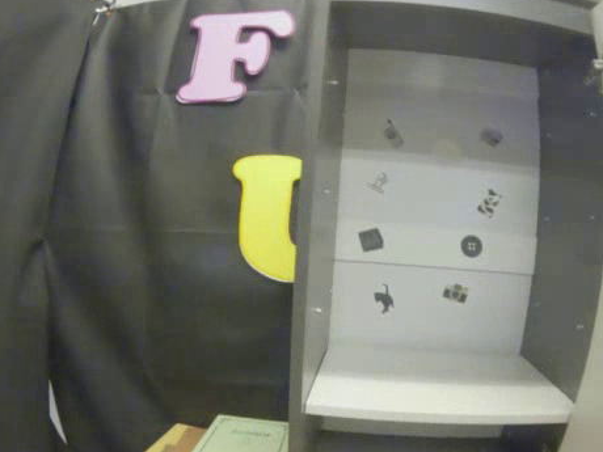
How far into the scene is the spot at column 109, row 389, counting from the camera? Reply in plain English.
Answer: 96.1 centimeters.
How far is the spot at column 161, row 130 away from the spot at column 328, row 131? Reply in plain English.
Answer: About 66.9 centimeters apart.
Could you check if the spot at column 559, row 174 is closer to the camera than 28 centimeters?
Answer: no
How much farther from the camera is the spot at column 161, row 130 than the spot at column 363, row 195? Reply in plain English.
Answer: By about 28.2 centimeters.
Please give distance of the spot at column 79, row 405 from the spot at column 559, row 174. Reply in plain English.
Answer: approx 130.0 centimeters
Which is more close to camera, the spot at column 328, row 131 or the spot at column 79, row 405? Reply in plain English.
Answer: The spot at column 328, row 131 is closer.
